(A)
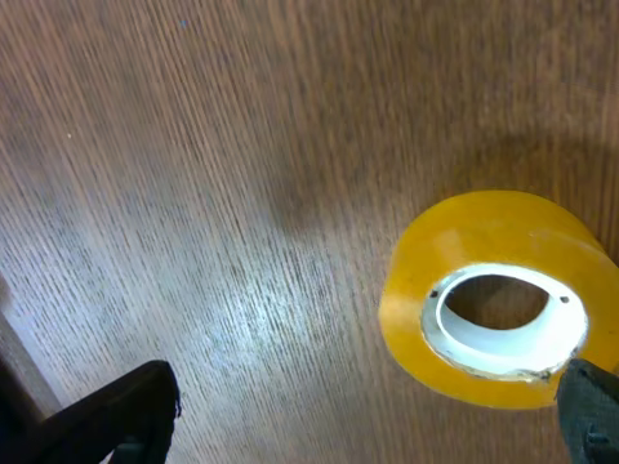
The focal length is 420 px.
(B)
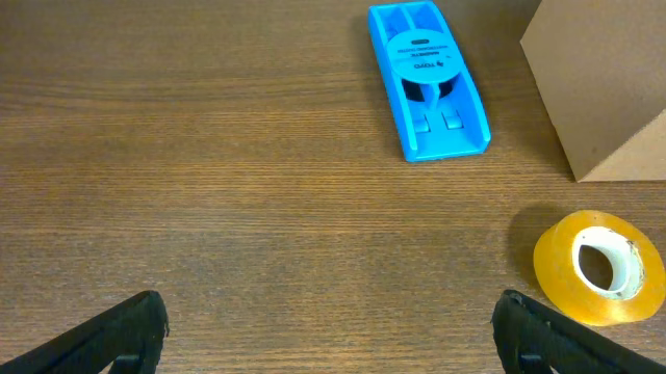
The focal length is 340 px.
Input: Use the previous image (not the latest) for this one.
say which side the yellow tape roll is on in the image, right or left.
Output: right
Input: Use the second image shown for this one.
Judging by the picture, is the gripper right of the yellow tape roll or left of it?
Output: left
